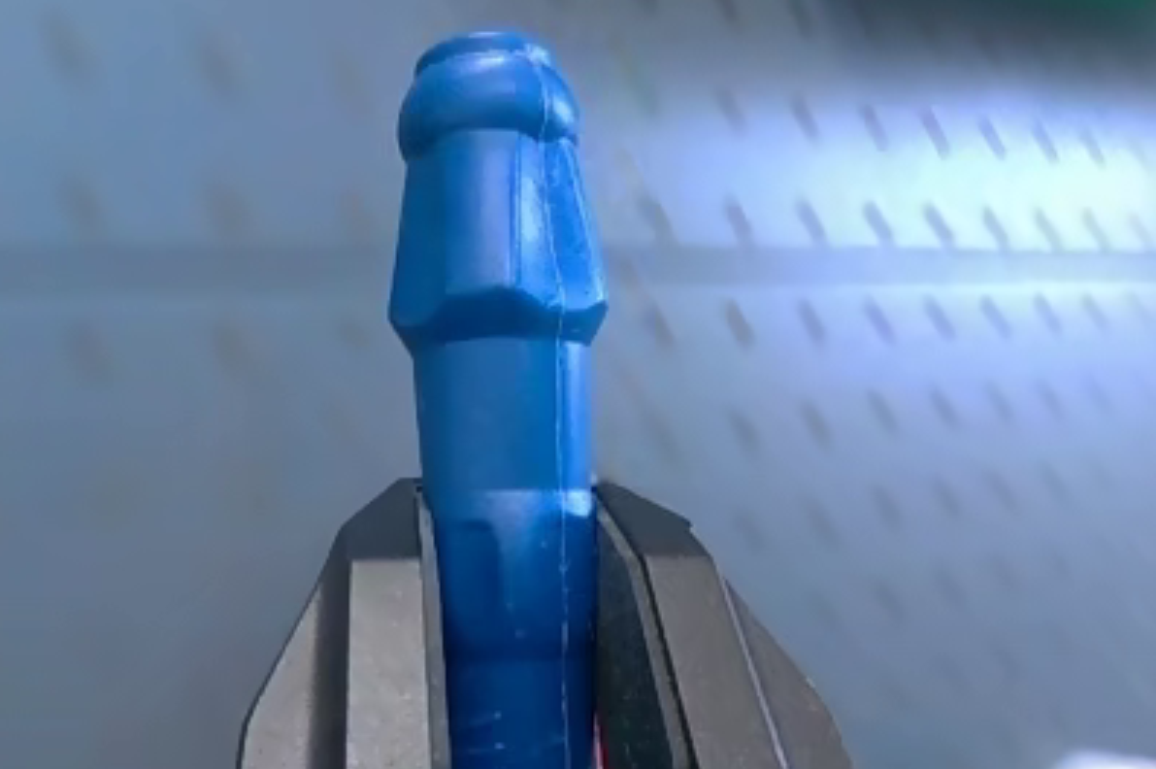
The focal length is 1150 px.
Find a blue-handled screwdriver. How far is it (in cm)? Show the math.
Pixel: (505, 458)
Edge pixels: (422, 486), (591, 481)
Span in pixels = √((591 - 422)² + (486 - 481)²) = 169 px
True span ≈ 1.8 cm
Distance from the camera = focal length × true span / span in pixels = 1150 × 1.8 / 169 = 12.2 cm
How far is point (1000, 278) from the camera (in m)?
0.338
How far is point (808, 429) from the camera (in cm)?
29.4
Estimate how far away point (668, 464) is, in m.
0.269
